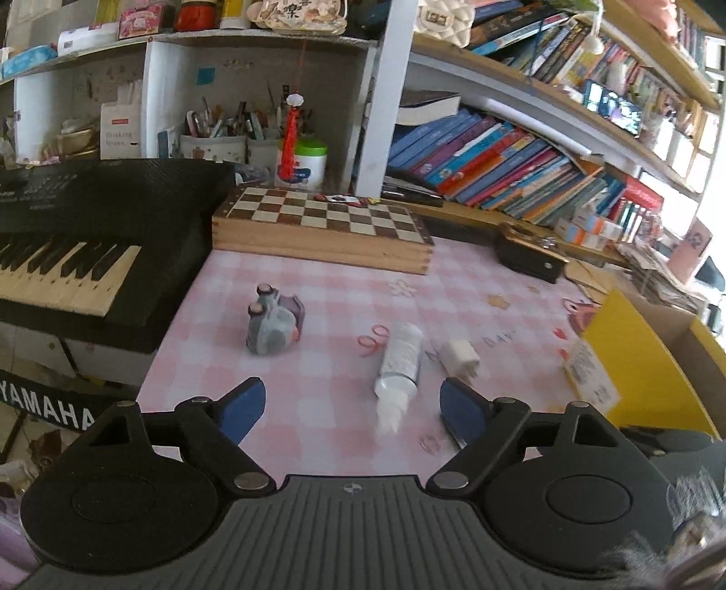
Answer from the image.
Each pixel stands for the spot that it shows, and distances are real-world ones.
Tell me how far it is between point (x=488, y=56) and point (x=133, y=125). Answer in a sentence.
The segment joining point (x=488, y=56) and point (x=133, y=125) has a length of 678 mm.
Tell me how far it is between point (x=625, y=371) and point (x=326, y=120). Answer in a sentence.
The segment joining point (x=625, y=371) and point (x=326, y=120) has a length of 693 mm.
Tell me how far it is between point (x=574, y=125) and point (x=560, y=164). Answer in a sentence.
The segment joining point (x=574, y=125) and point (x=560, y=164) has a length of 111 mm.
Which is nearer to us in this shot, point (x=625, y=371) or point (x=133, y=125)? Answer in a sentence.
Checking point (x=625, y=371) against point (x=133, y=125), the one with less depth is point (x=625, y=371).
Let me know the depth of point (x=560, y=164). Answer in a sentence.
Relative to the camera, point (x=560, y=164) sits at a depth of 570 mm.
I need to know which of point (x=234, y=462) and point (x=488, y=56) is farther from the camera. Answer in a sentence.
Of point (x=234, y=462) and point (x=488, y=56), the more distant from the viewpoint is point (x=488, y=56).
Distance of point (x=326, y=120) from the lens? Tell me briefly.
The range from the camera to point (x=326, y=120) is 657 mm.
